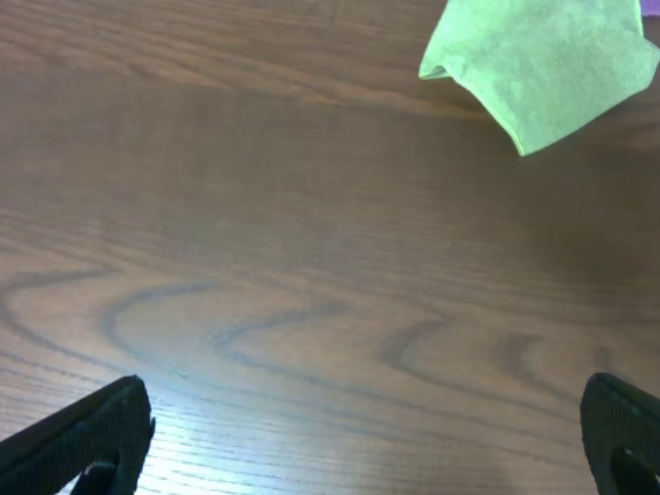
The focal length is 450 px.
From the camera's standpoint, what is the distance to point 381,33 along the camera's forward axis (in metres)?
0.421

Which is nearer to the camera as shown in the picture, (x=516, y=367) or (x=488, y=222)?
(x=516, y=367)

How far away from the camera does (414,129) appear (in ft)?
1.306

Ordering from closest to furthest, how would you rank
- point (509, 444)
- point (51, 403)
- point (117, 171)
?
point (509, 444), point (51, 403), point (117, 171)

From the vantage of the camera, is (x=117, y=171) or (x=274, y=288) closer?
(x=274, y=288)

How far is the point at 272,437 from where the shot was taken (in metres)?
0.351

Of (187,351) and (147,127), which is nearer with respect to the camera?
(187,351)

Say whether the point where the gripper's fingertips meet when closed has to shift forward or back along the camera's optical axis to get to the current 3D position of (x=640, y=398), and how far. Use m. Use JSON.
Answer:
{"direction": "back", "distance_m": 0.019}

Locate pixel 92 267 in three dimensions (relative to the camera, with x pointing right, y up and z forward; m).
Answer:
(-0.199, -0.017, 0.388)

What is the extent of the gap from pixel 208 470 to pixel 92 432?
12.15 inches

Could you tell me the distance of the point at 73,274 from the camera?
388 mm

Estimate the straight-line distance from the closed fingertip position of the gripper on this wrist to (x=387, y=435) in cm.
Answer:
27.7

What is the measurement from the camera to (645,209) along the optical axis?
0.370 metres

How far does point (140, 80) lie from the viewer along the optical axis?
42.4cm

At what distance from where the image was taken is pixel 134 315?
37.7cm

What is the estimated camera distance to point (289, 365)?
0.361 metres

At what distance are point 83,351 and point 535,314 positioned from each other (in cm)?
37.1

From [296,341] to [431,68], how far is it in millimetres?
265

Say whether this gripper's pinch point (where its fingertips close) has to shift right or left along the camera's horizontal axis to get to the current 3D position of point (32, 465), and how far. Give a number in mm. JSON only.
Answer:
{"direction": "left", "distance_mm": 48}

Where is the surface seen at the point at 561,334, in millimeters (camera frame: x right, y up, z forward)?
(190, -72, 352)

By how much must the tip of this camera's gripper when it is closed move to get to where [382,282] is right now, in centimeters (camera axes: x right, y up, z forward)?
(3.9, 0.5, 27.6)

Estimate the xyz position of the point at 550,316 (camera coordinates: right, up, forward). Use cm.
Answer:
(18.3, -5.7, 35.6)

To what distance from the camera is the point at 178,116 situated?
1.358ft

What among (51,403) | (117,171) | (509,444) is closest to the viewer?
(509,444)

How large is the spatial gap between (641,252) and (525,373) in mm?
147

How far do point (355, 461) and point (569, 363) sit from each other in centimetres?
18.8

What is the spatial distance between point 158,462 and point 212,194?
219 millimetres
